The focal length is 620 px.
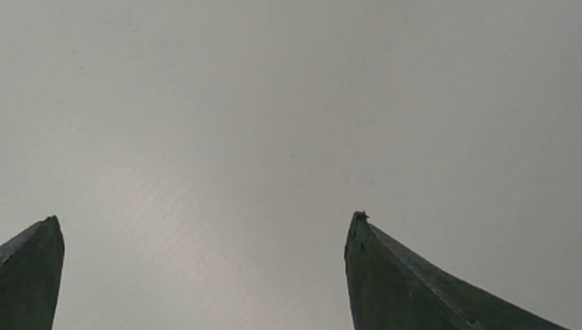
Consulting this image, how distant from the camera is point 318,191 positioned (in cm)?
33.8

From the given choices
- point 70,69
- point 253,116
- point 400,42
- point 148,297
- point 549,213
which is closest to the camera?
point 549,213

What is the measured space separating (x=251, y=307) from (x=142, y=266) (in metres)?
0.078

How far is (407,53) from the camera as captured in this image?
32.1cm

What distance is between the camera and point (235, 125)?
0.358m

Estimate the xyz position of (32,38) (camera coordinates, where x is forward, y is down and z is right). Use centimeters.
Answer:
(42.0, -9.1, -18.4)

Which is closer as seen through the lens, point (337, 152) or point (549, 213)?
point (549, 213)

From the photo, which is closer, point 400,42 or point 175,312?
point 400,42

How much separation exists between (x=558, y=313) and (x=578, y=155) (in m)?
0.071

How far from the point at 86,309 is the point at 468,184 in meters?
0.253

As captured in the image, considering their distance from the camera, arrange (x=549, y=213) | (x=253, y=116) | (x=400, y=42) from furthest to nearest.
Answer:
(x=253, y=116)
(x=400, y=42)
(x=549, y=213)

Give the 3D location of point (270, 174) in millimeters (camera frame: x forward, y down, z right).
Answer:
(349, 5, -13)

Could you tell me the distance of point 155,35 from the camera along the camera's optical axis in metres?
0.379

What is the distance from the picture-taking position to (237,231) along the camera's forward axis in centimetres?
35.7

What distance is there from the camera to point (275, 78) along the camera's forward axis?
0.348 m

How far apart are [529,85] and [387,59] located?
6.7 centimetres

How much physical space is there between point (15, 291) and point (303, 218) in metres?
0.241

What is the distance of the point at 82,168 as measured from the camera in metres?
0.401

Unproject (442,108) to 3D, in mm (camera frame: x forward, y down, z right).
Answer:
(314, -28, 73)

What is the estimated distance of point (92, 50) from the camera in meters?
0.399

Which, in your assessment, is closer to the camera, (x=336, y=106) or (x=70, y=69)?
(x=336, y=106)

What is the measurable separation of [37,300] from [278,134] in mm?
235

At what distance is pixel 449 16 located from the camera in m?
0.313
